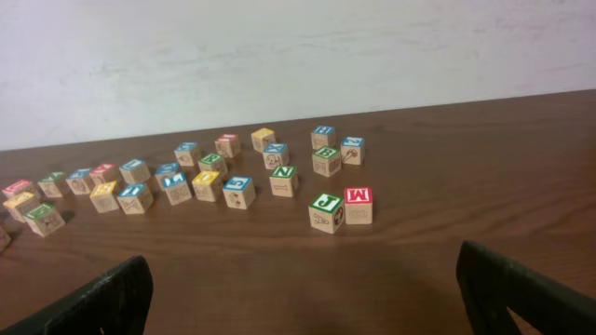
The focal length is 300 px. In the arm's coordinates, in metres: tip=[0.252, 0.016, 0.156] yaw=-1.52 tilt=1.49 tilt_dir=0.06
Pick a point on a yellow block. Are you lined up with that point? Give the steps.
Yellow block: at (206, 178)
Where the gripper would land, going straight down: below the image
Gap right in the image ≈ -0.140 m
Gap up in the image ≈ 0.284 m
Image right, in the arm's axes = (cos(yaw), sin(yaw)) = (cos(-1.52), sin(-1.52)) = (0.051, -0.999)
Image up, in the arm's axes = (-sin(yaw), cos(yaw)) = (0.999, 0.051)
Move = gap right × image right + gap up × image up = -0.140 × (0.051, -0.999) + 0.284 × (0.999, 0.051) = (0.277, 0.154) m
Target = tip + move = (0.252, 0.016) + (0.277, 0.154) = (0.529, 0.170) m
Distance to move = √(0.277² + 0.154²) = 0.317 m
Lined up (within 0.02 m)? 0.317 ≥ 0.02, so no
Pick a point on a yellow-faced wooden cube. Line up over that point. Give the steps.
Yellow-faced wooden cube: at (264, 136)
Where the gripper would land, going straight down: below the image
Gap right in the image ≈ -0.071 m
Gap up in the image ≈ 0.397 m
Image right, in the arm's axes = (cos(yaw), sin(yaw)) = (cos(-1.52), sin(-1.52)) = (0.051, -0.999)
Image up, in the arm's axes = (-sin(yaw), cos(yaw)) = (0.999, 0.051)
Move = gap right × image right + gap up × image up = -0.071 × (0.051, -0.999) + 0.397 × (0.999, 0.051) = (0.393, 0.091) m
Target = tip + move = (0.252, 0.016) + (0.393, 0.091) = (0.645, 0.107) m
Distance to move = √(0.393² + 0.091²) = 0.403 m
Lined up to begin with (within 0.02 m)? 0.403 ≥ 0.02, so no
